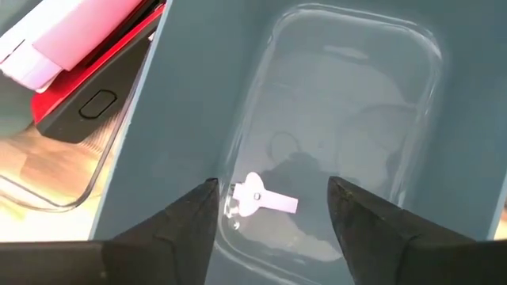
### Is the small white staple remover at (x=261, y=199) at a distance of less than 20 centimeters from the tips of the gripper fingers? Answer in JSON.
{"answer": true}

